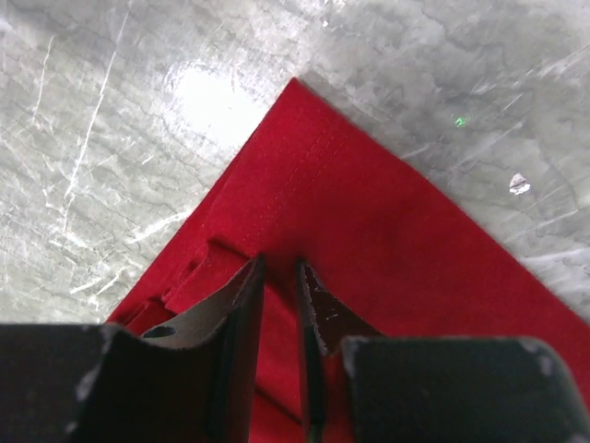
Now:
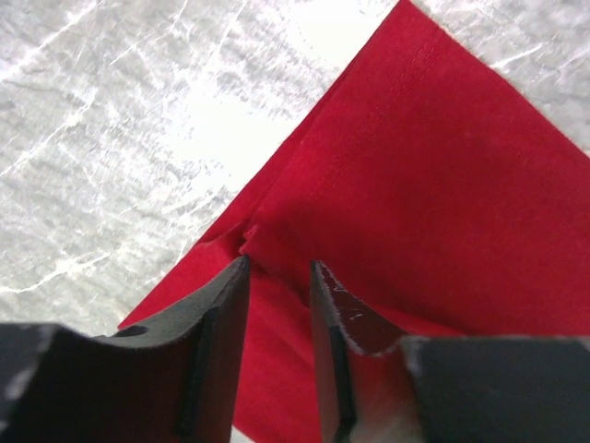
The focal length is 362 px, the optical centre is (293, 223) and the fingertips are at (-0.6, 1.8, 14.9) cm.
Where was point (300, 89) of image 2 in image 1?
[177, 184]
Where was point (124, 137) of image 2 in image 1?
[14, 224]
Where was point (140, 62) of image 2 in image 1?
[10, 153]
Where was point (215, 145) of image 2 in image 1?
[105, 234]
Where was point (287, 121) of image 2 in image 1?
[171, 214]
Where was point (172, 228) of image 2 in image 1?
[83, 307]
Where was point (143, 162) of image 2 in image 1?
[39, 248]
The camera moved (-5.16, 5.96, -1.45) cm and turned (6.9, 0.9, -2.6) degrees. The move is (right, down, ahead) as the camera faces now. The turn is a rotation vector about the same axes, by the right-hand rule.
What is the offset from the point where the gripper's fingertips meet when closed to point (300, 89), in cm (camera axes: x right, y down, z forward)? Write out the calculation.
Match in image 1: (177, 184)
Lens distortion: small
Corrected for the turn = (177, 184) rotated by (-6.9, -0.9, 2.6) degrees = (172, 222)
Parallax in y = 222 − 89 = 133 px
Pixels from centre = 222 − 223 = -1 px
Depth = (focal length × move down − pixels from centre × move ahead) / parallax = (362 × 5.96 − (-1) × (-1.45)) / 133 = (2157.52 − 1.45) / 133 = 2156.07 / 133 = 16.2 cm
Right of the camera = (x − centre x) × depth / focal length = (300 − 293) × 16.2 / 362 = 0.3 cm
Down from the camera = (y − centre y) × depth / focal length = (89 − 223) × 16.2 / 362 = -6.0 cm
Offset = (right, down, depth) − fingertips = (0.3, -6.0, 16.2) − (-0.6, 1.8, 14.9) = (0.9, -7.8, 1.3) cm
Is that point where the fingertips would close? no
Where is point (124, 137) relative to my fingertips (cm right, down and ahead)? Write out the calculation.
Match in image 1: (14, 224)
Lens distortion: small
Corrected for the turn = (14, 224) rotated by (-6.9, -0.9, 2.6) degrees = (2, 255)
Parallax in x = 2 − 124 = -122 px
Pixels from centre = 2 − 293 = -291 px
Depth = (focal length × move right − pixels from centre × move ahead) / parallax = (362 × (-5.16) − (-291) × (-1.45)) / (-122) = (-1867.92 − 421.95) / (-122) = -2289.87 / (-122) = 18.8 cm
Right of the camera = (x − centre x) × depth / focal length = (124 − 293) × 18.8 / 362 = -8.8 cm
Down from the camera = (y − centre y) × depth / focal length = (137 − 223) × 18.8 / 362 = -4.5 cm
Offset = (right, down, depth) − fingertips = (-8.8, -4.5, 18.8) − (-0.6, 1.8, 14.9) = (-8.2, -6.3, 3.9) cm
Is that point where the fingertips would close? no
